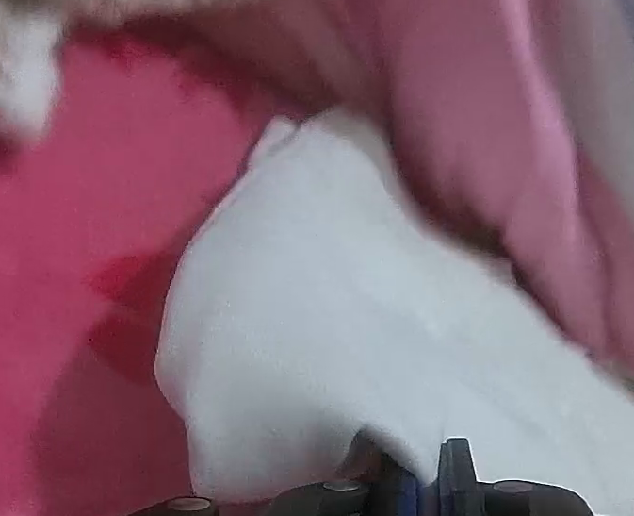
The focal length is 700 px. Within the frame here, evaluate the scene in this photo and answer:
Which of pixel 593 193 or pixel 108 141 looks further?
pixel 593 193

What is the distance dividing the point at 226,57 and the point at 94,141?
0.148 m

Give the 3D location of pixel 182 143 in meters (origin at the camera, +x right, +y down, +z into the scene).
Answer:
(-0.062, -0.051, 0.313)

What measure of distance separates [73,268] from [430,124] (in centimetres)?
22.7

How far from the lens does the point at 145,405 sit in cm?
20.1

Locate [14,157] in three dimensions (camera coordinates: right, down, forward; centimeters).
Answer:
(-10.7, -3.5, 23.0)

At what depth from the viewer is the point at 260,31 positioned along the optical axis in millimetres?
376

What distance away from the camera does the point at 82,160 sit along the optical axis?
0.256m

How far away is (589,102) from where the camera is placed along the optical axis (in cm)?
35.6

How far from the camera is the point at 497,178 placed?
382mm

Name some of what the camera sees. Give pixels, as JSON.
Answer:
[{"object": "white garment", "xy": [333, 291]}]

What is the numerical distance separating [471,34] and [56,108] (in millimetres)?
201

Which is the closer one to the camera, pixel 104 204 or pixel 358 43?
pixel 104 204

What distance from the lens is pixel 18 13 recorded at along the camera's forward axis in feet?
0.768

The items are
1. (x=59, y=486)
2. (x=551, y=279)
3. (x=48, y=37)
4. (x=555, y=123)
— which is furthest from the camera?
(x=551, y=279)

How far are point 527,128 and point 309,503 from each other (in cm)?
29.7

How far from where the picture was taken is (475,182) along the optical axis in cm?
39.1

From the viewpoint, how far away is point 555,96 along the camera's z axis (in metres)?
0.355
